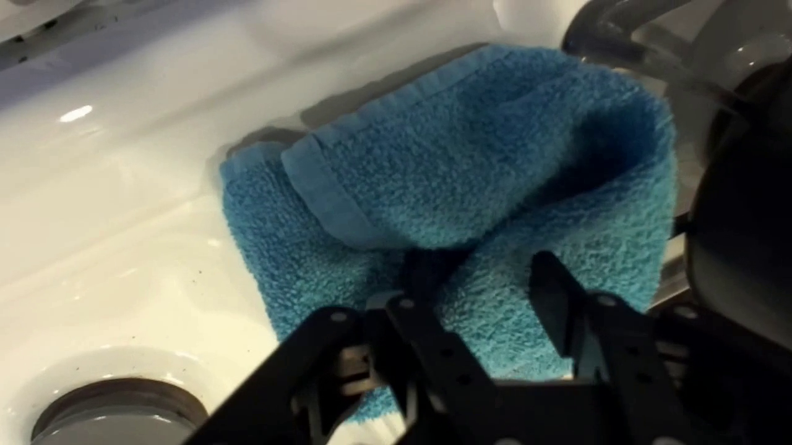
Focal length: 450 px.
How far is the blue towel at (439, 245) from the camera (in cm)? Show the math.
True span ~ 14.7 cm
Edges: (270, 318), (671, 147)
Span in pixels = sqrt((671 - 270)**2 + (318 - 147)**2) = 436 px
Depth = focal length * true span / span in pixels = 450 * 14.7 / 436 = 15.2 cm
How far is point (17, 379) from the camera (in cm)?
21.1
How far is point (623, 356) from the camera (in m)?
0.095
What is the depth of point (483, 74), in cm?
16.3
